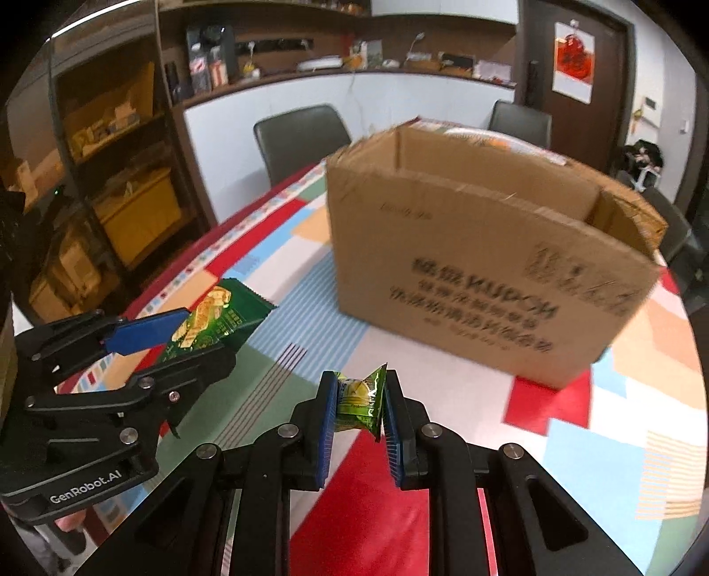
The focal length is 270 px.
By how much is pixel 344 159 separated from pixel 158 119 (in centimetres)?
112.5

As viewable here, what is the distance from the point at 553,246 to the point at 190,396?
0.613 ft

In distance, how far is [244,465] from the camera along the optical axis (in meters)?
0.063

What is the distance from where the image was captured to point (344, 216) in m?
0.176

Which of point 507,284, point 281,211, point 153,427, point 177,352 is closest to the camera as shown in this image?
point 153,427

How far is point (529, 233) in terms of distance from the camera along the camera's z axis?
120 millimetres

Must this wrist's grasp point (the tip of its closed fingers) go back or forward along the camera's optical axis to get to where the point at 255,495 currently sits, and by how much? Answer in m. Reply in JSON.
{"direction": "back", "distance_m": 0.080}

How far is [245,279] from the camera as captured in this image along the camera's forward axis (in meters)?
0.312

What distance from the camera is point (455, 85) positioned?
1.291 m

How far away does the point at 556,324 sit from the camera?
147 millimetres

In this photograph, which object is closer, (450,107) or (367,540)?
(367,540)

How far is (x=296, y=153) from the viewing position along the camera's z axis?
758 mm

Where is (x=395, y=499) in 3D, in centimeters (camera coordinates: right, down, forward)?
(2.7, 13.6, 15.6)

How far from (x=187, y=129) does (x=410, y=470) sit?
1.020m

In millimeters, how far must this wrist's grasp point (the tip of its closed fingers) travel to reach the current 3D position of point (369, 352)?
111

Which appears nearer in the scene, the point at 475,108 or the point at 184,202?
the point at 184,202

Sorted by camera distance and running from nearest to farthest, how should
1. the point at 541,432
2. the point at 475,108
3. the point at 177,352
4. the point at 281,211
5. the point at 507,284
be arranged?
the point at 177,352, the point at 507,284, the point at 541,432, the point at 281,211, the point at 475,108

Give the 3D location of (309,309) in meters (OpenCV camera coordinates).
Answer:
(-0.049, 0.004, 0.276)

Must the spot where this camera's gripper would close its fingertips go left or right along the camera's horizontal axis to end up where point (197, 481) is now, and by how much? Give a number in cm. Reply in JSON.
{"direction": "left", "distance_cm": 4.3}

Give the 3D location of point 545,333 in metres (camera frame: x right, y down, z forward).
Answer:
(0.131, 0.020, 0.158)

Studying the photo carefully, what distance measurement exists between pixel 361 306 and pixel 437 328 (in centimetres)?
6.8

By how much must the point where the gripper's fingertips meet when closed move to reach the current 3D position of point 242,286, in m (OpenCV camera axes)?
(-0.060, -0.046, 0.002)

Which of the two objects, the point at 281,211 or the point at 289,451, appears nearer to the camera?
the point at 289,451

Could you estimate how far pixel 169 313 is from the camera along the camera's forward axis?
4.96 inches

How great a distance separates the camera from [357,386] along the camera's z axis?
10.4cm

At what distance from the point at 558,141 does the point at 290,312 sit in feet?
8.055

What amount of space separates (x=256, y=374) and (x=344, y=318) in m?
0.100
